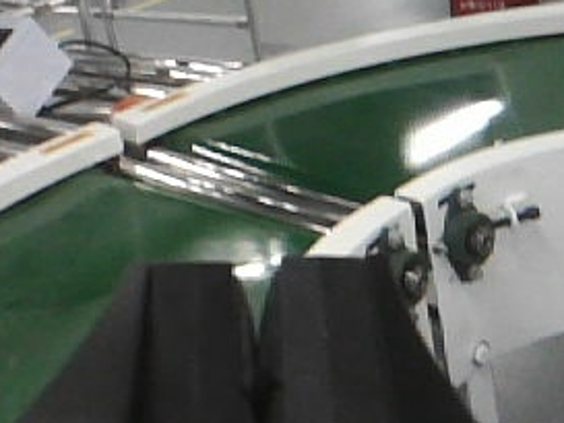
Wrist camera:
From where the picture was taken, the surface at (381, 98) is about 1.43 m away.
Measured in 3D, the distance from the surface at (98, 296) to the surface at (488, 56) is 0.76 m.
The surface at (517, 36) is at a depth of 1.57 m.
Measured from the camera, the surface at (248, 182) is 1.24 m away.
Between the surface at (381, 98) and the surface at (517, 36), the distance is 0.28 m.
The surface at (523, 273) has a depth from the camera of 1.13 m.
